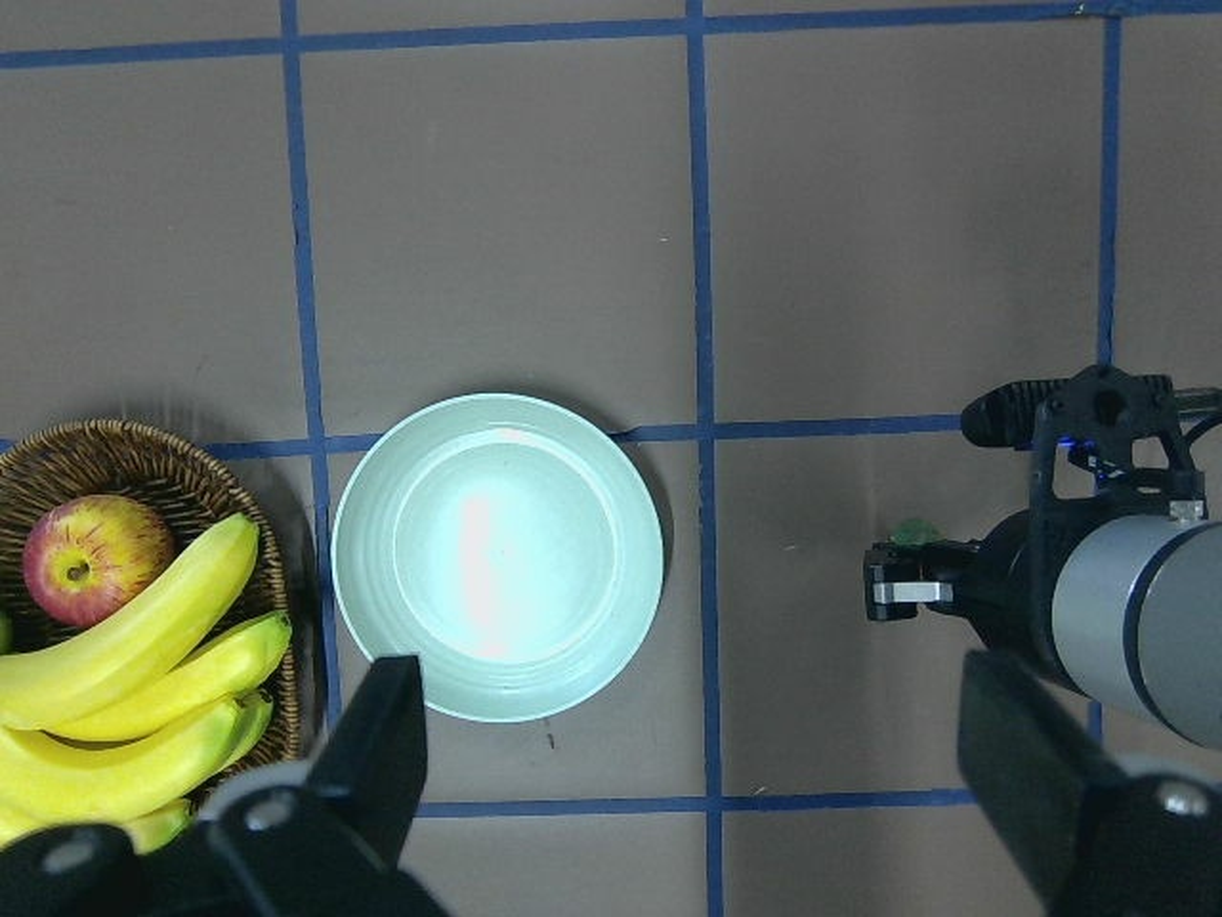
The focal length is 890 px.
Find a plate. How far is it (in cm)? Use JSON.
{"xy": [499, 535], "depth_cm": 54.5}
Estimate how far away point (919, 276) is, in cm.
53.0
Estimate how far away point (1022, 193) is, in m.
0.53
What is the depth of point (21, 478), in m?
0.52
